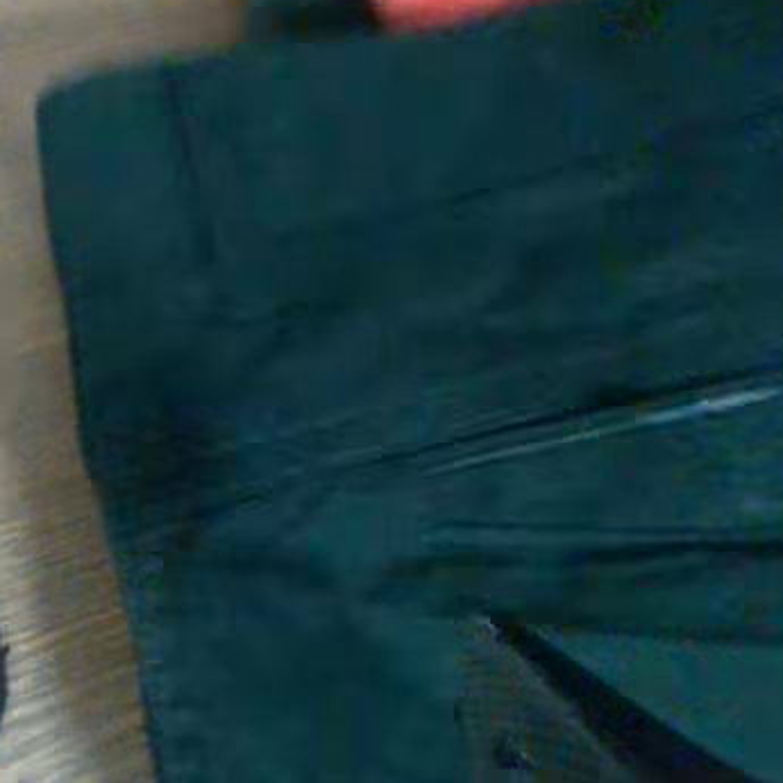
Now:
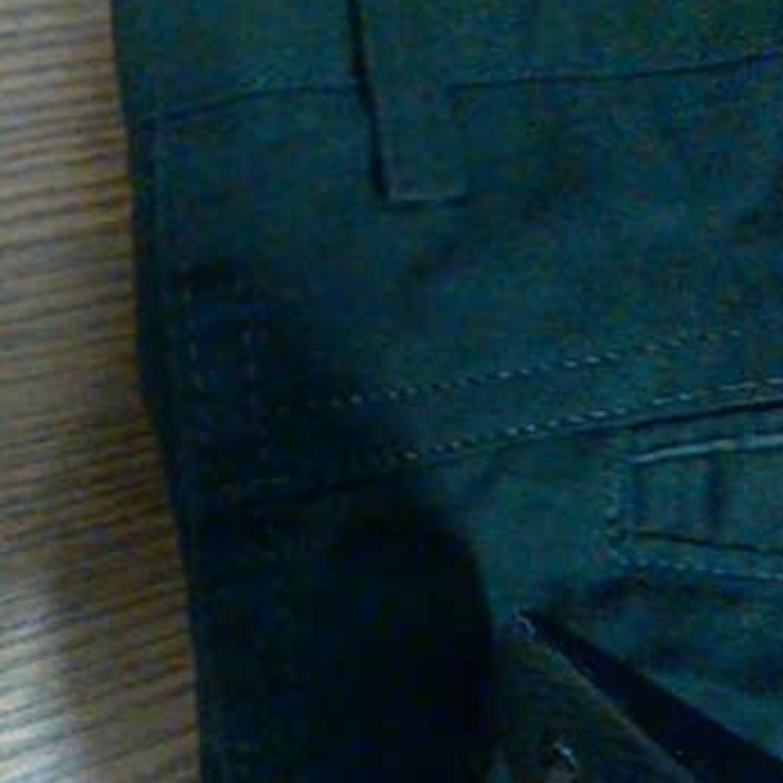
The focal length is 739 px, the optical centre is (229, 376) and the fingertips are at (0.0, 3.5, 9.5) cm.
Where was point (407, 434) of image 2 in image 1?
[261, 470]
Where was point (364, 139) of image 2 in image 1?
[209, 285]
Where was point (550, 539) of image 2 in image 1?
[376, 531]
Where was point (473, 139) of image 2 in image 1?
[285, 271]
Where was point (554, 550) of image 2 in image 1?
[380, 539]
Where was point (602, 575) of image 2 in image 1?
[416, 553]
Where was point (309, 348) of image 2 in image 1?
[186, 420]
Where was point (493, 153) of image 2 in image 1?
[301, 278]
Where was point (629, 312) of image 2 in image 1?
[412, 372]
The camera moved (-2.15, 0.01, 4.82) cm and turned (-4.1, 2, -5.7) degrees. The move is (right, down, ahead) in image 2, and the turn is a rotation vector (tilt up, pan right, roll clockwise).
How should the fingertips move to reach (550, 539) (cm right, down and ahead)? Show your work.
Same point in image 1: (376, 531)
Lens distortion: small
With the camera's turn undone = (376, 531) rotated by (4.1, -2, 5.7) degrees = (335, 488)
Disparity in x = 335 - 550 = -215 px
Pixels from centre = 335 - 229 = 106 px
Depth = (focal length * move right - pixels from centre * move ahead) / disparity = (739 * (-2.15) - 106 * 4.82) / (-215) = (-1588.85 - 510.92) / (-215) = -2099.77 / (-215) = 9.8 cm
Right of the camera = (x - centre x) * depth / focal length = (550 - 229) * 9.8 / 739 = 4.3 cm
Down from the camera = (y - centre y) * depth / focal length = (539 - 376) * 9.8 / 739 = 2.2 cm
Offset = (right, down, depth) - fingertips = (4.3, 2.2, 9.8) - (0.0, 3.5, 9.5) = (4.3, -1.3, 0.3) cm
Between the fingers? maybe
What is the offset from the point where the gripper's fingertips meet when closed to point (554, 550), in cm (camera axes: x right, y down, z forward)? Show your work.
Same point in image 1: (380, 539)
Lens distortion: small
With the camera's turn undone = (380, 539) rotated by (4.1, -2, 5.7) degrees = (338, 496)
Disparity in x = 338 - 554 = -216 px
Pixels from centre = 338 - 229 = 109 px
Depth = (focal length * move right - pixels from centre * move ahead) / disparity = (739 * (-2.15) - 109 * 4.82) / (-216) = (-1588.85 - 525.38) / (-216) = -2114.23 / (-216) = 9.8 cm
Right of the camera = (x - centre x) * depth / focal length = (554 - 229) * 9.8 / 739 = 4.3 cm
Down from the camera = (y - centre y) * depth / focal length = (550 - 376) * 9.8 / 739 = 2.3 cm
Offset = (right, down, depth) - fingertips = (4.3, 2.3, 9.8) - (0.0, 3.5, 9.5) = (4.3, -1.2, 0.3) cm
Between the fingers? maybe
